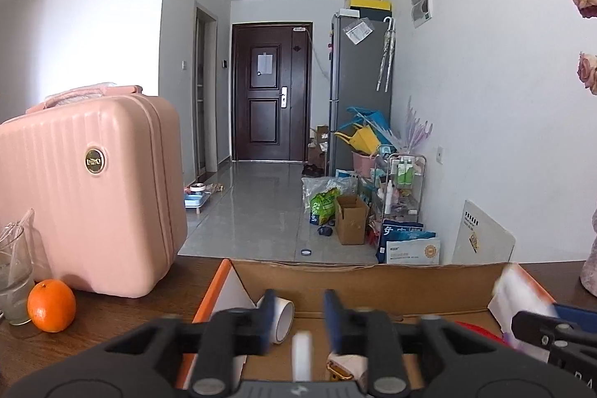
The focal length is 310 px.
- Is the claim 'the pink suitcase at [96, 167] is not on the right side of the photo' correct?
= yes
- If the pink suitcase at [96, 167] were nudged away from the picture's centre line, which way would it travel, right or left?
= left
